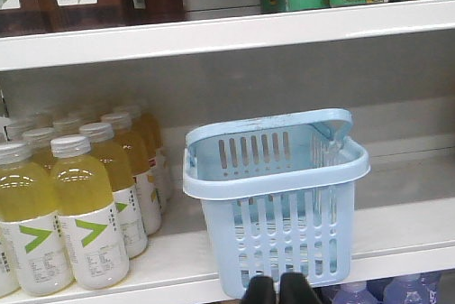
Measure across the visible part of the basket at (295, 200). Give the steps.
Physical span: about 15.9 cm
Edge pixels: (203, 214), (354, 192)
Span in pixels = sqrt((354 - 203)^2 + (214 - 192)^2) = 153 px
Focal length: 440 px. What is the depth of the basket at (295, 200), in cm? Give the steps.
Distance from the camera = focal length * physical span / span in pixels = 440 * 15.9 / 153 = 45.7 cm
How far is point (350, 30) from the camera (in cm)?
46.3
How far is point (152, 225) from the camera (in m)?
0.669
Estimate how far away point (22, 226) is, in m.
0.504
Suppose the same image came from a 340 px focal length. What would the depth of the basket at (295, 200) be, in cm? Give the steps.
Distance from the camera = focal length * physical span / span in pixels = 340 * 15.9 / 153 = 35.3 cm
